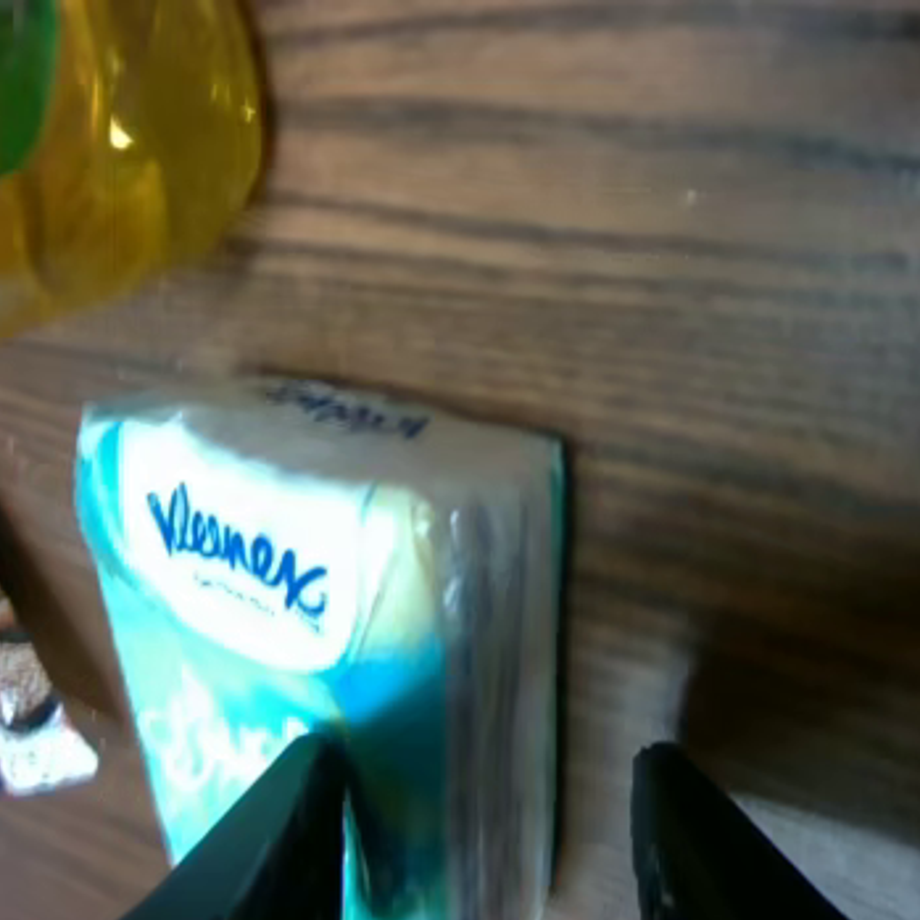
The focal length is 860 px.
From fingertips to the blue-and-white tissue pack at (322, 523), what's the distance? I need it in metres.
0.037

